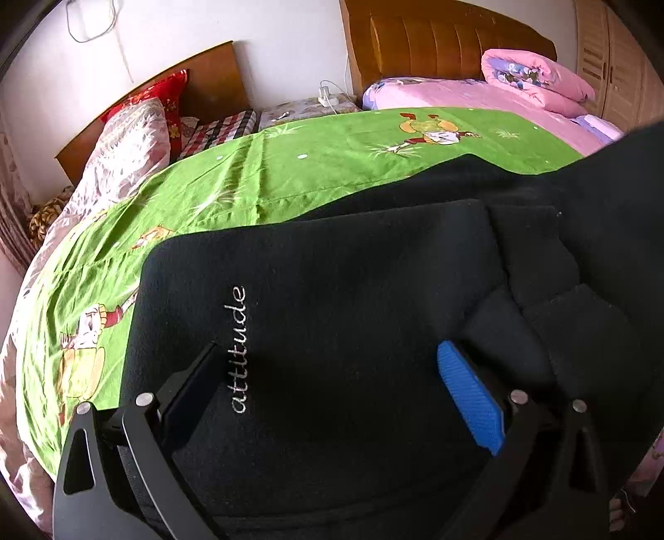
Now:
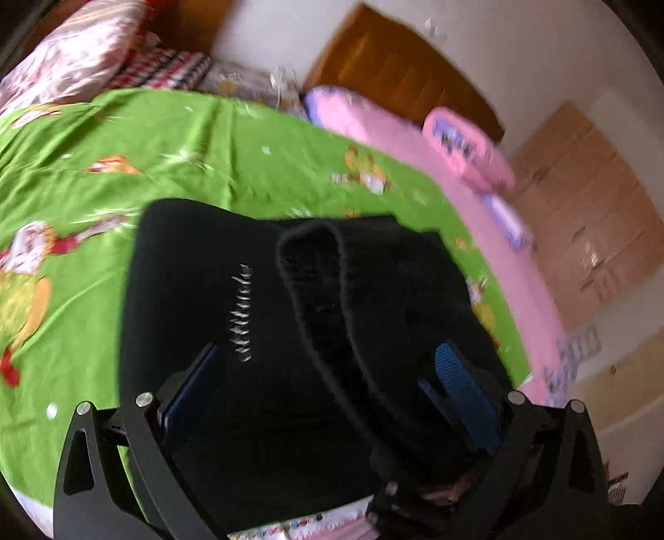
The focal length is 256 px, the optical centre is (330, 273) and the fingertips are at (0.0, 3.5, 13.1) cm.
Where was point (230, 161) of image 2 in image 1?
[260, 182]
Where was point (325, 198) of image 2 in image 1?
[380, 172]
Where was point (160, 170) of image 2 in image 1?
[190, 222]
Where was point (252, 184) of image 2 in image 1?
[285, 194]
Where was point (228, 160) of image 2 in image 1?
[257, 183]
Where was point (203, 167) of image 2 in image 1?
[231, 200]
